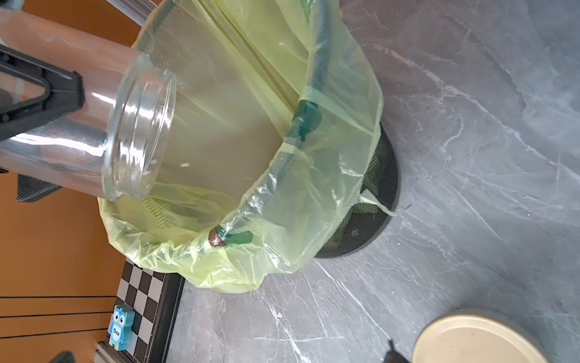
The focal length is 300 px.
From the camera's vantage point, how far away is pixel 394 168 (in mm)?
403

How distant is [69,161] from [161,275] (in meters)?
0.438

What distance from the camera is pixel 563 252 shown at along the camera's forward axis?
0.325 m

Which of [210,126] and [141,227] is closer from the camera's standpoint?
[141,227]

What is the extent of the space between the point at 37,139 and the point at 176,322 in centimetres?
48.2

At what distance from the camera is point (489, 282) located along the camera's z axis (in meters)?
0.342

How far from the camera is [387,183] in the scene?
15.30 inches

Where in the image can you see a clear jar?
(104, 117)

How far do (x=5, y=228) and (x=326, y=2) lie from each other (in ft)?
2.107

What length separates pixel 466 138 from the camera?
386 millimetres

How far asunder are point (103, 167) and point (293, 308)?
1.130 feet

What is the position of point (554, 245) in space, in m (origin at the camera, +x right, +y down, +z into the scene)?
(0.232, 0.055, 0.329)

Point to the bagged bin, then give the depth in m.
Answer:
[320,65], 0.170 m

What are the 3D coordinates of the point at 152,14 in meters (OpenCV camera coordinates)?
(-0.135, -0.152, 0.283)

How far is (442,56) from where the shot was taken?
0.422m

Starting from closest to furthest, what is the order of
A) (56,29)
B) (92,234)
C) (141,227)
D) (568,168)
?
(56,29)
(141,227)
(568,168)
(92,234)

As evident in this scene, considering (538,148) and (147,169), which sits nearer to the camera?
(147,169)

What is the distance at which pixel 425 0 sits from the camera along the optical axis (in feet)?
1.479

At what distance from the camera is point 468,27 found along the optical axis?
416 mm
